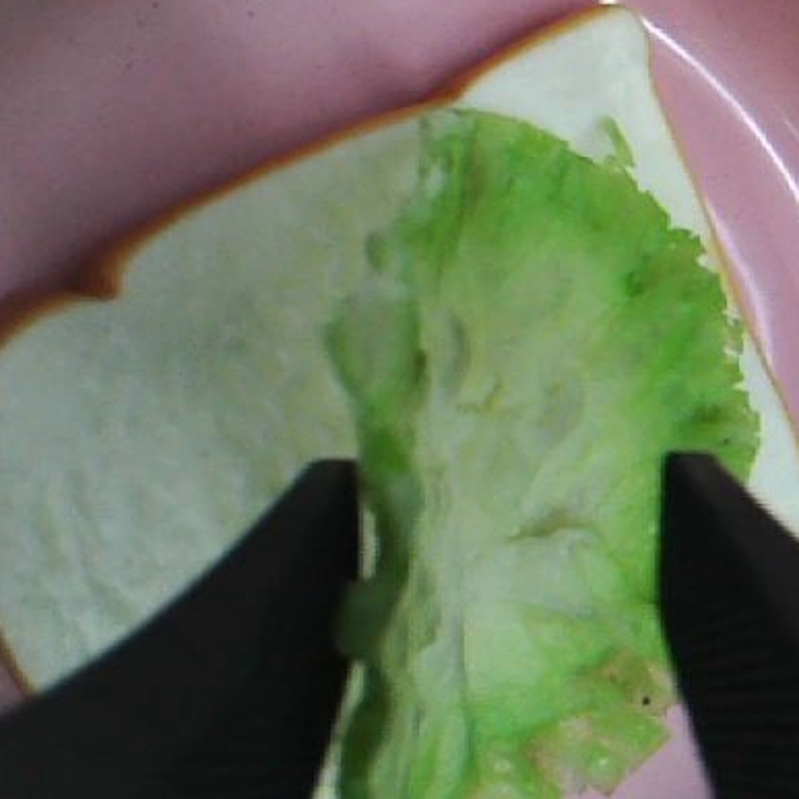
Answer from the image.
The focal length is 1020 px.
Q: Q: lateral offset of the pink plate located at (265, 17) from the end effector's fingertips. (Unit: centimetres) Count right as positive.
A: -3.9
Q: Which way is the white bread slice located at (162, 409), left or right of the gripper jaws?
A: left
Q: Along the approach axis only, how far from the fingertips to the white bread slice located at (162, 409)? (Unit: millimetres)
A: 28
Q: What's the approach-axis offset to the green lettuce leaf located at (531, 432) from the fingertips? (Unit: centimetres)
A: 4.4
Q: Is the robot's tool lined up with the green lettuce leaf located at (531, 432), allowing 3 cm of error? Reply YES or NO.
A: YES
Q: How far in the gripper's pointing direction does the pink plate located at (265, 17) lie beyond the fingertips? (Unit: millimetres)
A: 73
